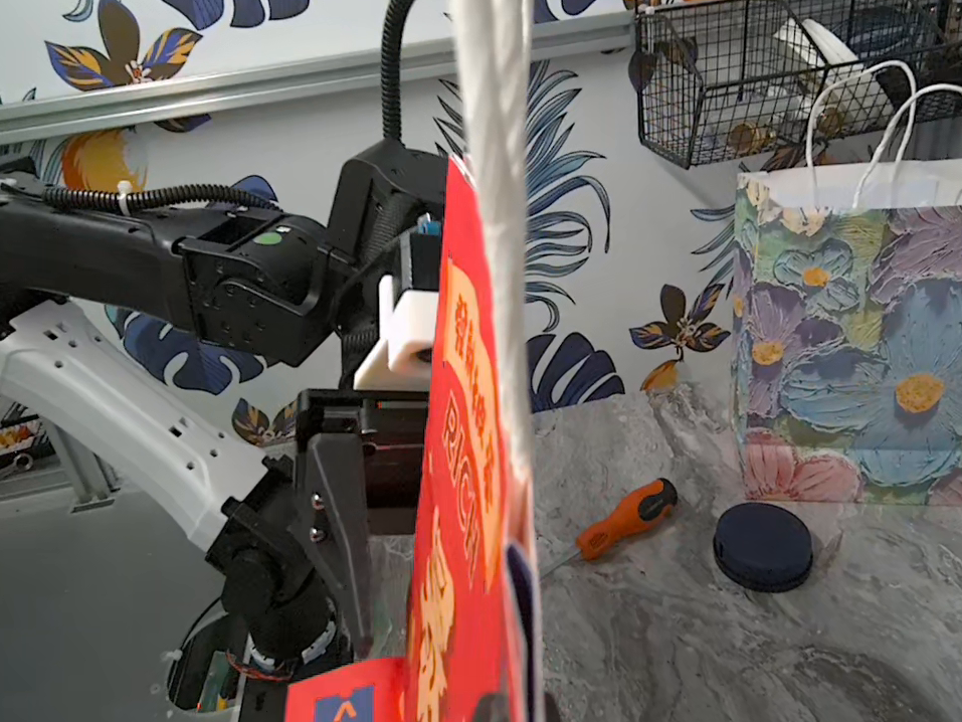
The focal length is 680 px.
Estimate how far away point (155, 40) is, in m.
0.624
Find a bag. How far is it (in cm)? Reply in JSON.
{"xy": [889, 283], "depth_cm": 53.8}
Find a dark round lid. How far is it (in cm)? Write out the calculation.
Location: (762, 543)
Endpoints: (714, 547), (811, 547)
Size in pixels = 811 - 714 = 97 px
Physical size ≈ 8.1 cm
Depth = focal length · physical size / size in pixels = 680 · 8.1 / 97 = 56.8 cm
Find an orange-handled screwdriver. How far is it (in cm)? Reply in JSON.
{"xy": [647, 505], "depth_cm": 63.3}
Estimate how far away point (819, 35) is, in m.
0.617
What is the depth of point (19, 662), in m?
0.581
